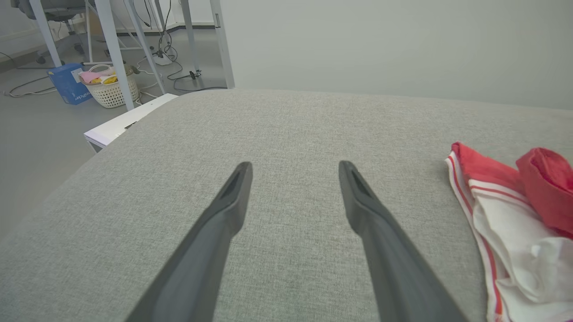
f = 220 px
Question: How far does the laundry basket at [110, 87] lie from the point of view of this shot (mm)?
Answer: I'd say 1149 mm.

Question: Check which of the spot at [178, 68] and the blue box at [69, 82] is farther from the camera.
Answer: That would be the spot at [178, 68].

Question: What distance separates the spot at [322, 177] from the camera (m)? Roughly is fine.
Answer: 0.23 m.

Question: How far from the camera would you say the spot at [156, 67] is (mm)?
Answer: The spot at [156, 67] sits about 1228 mm away.

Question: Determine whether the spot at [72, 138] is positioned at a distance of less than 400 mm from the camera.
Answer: No.

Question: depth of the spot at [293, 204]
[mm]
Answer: I'd estimate 207 mm.

